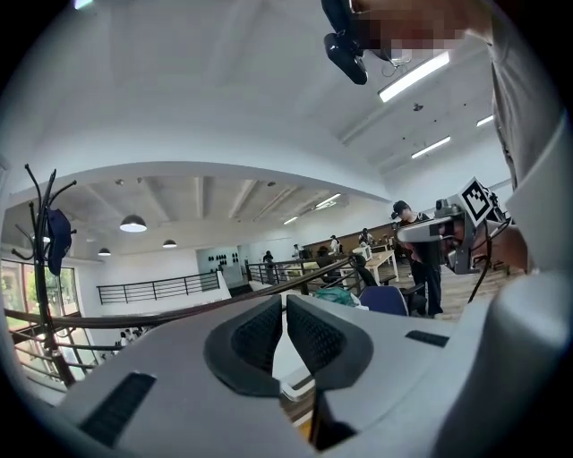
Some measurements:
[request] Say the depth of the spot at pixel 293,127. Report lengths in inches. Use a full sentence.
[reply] Looking through the camera, the spot at pixel 293,127 is about 71.3 inches away.
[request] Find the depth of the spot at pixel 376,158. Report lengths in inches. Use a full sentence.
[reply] Seen from the camera, the spot at pixel 376,158 lies at a depth of 134.9 inches.
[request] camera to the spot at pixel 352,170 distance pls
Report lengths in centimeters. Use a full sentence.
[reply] In camera coordinates, the spot at pixel 352,170 has a depth of 253.4 centimeters.
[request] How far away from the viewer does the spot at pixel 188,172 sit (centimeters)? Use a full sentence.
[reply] The spot at pixel 188,172 is at a depth of 102.3 centimeters.
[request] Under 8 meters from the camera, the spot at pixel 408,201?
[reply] yes
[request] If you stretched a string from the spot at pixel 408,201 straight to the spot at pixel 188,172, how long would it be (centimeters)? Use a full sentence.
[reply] The spot at pixel 408,201 and the spot at pixel 188,172 sit about 549.3 centimeters from each other.
